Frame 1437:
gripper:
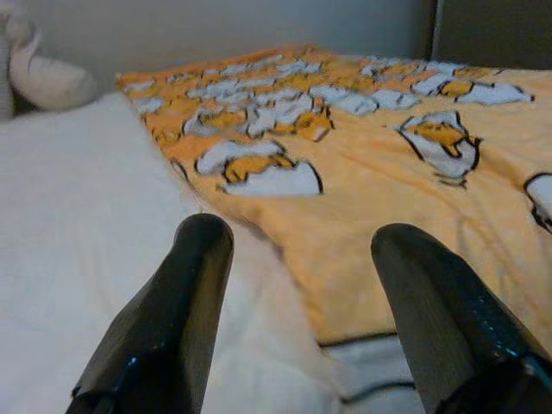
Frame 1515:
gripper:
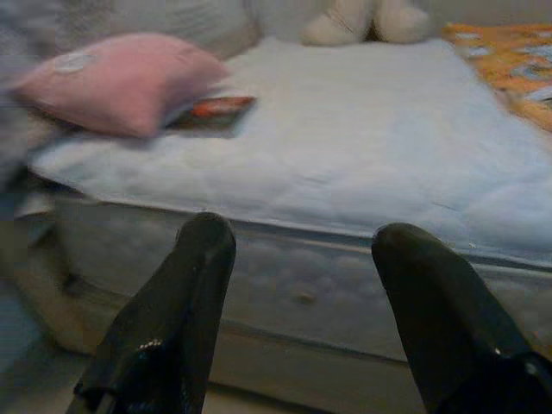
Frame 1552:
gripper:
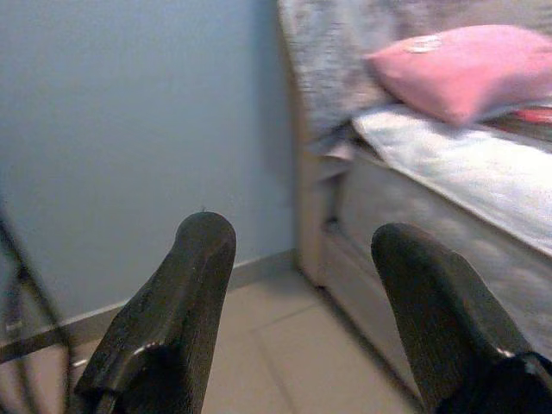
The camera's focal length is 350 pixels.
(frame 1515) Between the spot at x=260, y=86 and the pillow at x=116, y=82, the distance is 36 centimeters.
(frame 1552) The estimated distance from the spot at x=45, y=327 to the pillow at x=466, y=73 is 108 centimeters.
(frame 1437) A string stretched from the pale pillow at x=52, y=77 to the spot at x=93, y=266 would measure 83 centimeters.
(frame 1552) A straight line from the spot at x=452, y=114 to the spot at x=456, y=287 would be 65 centimeters long.
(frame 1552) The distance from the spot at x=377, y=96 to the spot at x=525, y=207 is 38 centimeters.
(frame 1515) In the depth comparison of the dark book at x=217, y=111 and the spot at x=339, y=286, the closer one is the spot at x=339, y=286.
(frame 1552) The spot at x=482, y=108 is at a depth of 65 centimeters.
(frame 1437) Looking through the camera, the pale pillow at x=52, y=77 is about 96 centimeters away.
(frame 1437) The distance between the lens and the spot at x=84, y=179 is 58 centimeters.
